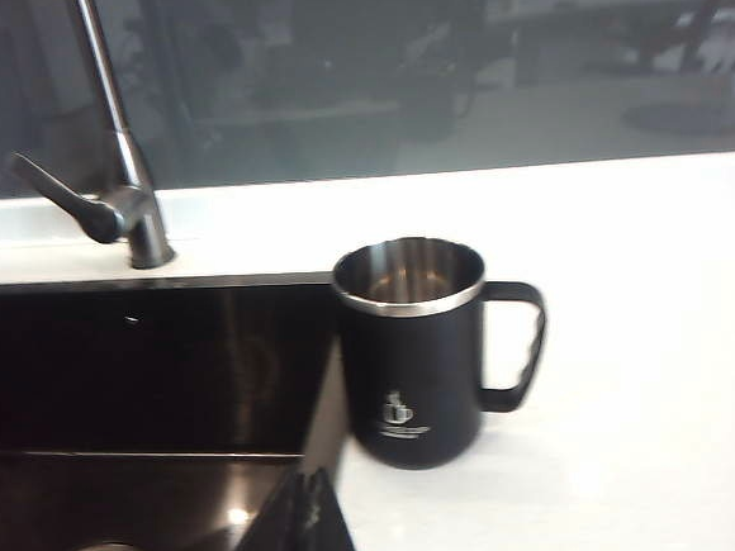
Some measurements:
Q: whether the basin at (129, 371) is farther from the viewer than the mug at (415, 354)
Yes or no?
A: yes
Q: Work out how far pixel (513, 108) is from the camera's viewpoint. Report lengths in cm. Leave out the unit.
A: 58.3
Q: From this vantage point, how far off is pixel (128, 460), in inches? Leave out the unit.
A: 24.5
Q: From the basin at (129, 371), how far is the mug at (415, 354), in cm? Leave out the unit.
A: 40.1
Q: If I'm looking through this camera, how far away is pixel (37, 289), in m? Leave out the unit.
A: 0.566
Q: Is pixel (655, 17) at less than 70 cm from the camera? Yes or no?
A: yes
